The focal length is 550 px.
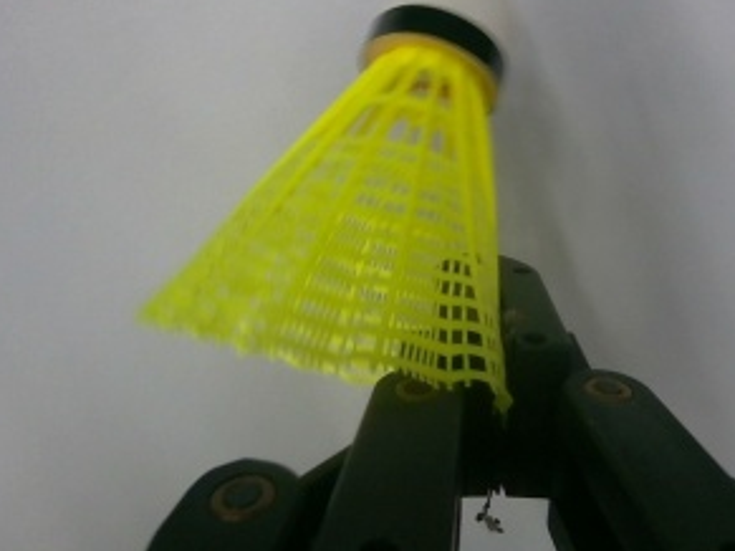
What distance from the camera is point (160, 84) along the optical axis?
0.477 ft

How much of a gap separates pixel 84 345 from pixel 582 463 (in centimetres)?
13.5

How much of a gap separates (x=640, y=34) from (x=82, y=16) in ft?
0.466

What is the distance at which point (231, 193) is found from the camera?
0.483 ft

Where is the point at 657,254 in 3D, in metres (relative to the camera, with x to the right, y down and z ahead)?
(0.079, -0.006, 0.141)

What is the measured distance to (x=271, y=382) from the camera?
0.152 m

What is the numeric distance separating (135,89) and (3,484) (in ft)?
0.370

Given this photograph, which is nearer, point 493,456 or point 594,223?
point 493,456

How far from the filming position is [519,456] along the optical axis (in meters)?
0.077

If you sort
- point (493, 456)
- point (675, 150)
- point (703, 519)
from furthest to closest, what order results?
point (675, 150) → point (493, 456) → point (703, 519)

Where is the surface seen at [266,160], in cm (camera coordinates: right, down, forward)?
(-2.6, -3.0, 14.6)

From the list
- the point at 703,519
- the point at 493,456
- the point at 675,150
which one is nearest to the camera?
the point at 703,519

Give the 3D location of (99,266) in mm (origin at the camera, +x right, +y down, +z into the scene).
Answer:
(-70, -2, 152)

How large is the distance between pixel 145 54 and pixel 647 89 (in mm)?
130

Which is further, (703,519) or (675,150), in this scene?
(675,150)

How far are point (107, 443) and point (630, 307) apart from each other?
148 mm

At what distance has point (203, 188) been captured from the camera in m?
0.148

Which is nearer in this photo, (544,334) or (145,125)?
(544,334)

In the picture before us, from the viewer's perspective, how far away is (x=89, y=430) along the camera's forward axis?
0.515ft

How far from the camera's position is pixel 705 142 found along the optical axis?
0.137 metres

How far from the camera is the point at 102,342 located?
0.505 ft

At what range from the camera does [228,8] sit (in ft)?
0.465

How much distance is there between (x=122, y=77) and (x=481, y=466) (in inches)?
5.10
